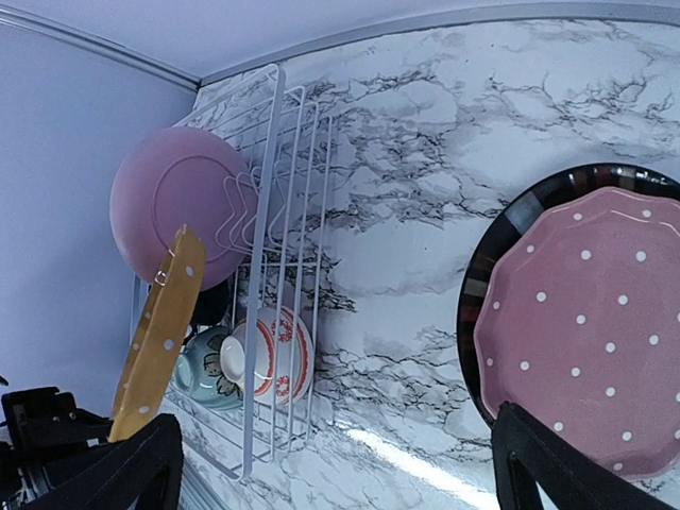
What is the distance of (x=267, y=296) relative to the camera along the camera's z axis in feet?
1.500

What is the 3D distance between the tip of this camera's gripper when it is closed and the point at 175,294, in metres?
0.157

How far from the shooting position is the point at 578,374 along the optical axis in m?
0.198

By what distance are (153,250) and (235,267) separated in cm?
10.3

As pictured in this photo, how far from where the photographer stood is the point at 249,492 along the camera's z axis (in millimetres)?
437

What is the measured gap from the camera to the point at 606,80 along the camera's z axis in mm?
222

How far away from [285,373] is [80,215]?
0.604 metres

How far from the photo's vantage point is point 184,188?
14.55 inches

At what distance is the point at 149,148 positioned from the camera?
351 mm

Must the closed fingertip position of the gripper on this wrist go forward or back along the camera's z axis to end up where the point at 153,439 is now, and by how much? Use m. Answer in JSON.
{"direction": "back", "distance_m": 0.018}

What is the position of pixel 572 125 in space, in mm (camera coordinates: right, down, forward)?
(197, -104, 243)

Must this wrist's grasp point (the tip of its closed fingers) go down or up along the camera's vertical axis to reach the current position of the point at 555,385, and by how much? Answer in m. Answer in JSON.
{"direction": "down", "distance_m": 0.040}

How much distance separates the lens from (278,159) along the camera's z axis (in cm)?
48.0

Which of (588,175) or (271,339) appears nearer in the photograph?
(588,175)

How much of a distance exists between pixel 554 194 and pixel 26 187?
0.844m

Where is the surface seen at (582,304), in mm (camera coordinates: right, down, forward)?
(170, 35, 206)

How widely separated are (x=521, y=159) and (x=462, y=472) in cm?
27.1

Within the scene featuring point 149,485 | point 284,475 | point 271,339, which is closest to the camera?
point 149,485

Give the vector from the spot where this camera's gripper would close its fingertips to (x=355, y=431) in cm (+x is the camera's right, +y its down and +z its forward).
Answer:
(2.2, 13.1, 24.8)

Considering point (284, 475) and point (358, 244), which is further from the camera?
point (284, 475)

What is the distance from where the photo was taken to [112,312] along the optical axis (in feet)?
2.349

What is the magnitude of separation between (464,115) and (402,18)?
0.180 metres

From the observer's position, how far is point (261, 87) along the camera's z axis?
1.785 feet

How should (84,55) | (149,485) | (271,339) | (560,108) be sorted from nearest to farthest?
1. (149,485)
2. (560,108)
3. (271,339)
4. (84,55)

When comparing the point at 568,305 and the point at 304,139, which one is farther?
the point at 304,139

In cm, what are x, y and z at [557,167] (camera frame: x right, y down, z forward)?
(18.1, -6.8, 25.1)

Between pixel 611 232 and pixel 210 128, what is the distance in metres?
0.648
